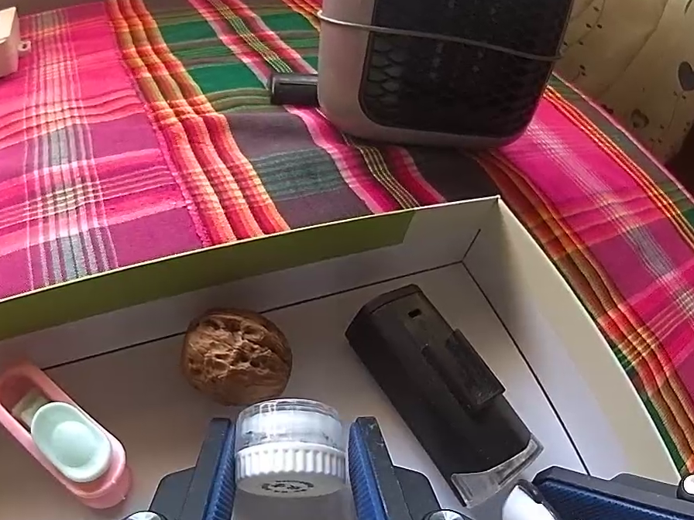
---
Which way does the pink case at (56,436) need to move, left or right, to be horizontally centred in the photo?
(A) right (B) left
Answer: A
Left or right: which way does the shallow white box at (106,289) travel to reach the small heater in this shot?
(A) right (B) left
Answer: A
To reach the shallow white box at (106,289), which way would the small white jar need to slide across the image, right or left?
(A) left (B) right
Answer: A
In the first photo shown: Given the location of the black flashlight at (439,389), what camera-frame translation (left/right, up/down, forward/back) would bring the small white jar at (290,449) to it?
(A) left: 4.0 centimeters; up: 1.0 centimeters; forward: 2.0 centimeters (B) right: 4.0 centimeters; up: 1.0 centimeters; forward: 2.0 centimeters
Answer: B
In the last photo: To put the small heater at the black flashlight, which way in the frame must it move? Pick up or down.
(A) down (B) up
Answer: A
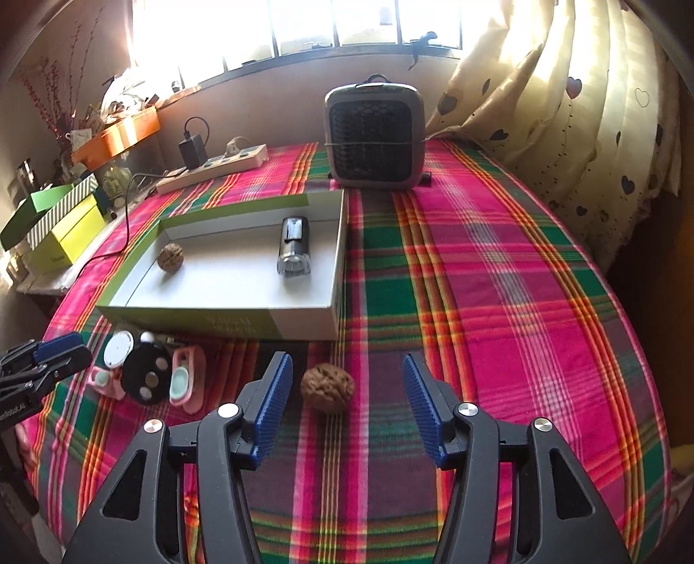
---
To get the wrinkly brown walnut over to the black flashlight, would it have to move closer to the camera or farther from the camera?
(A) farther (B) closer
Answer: A
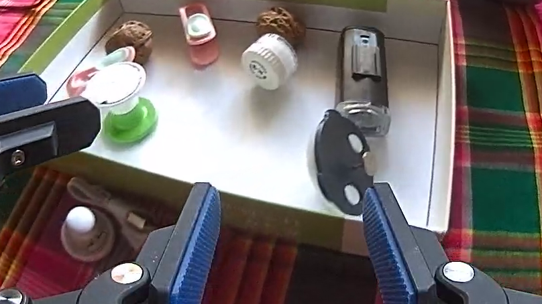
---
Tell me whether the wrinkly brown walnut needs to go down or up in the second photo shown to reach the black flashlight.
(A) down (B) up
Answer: B
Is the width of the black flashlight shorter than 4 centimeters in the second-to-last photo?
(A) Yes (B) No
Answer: A
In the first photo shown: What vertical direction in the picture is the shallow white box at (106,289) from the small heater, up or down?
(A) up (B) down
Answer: B
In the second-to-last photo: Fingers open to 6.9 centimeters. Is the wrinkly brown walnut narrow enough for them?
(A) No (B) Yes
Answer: B
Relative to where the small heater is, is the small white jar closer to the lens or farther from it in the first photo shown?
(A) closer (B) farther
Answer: A
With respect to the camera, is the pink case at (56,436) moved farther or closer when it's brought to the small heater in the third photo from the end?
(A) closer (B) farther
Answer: B
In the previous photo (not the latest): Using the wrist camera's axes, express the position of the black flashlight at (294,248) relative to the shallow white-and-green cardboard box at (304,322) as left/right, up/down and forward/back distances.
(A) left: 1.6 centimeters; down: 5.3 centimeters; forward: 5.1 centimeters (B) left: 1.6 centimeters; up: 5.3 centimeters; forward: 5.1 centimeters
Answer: B
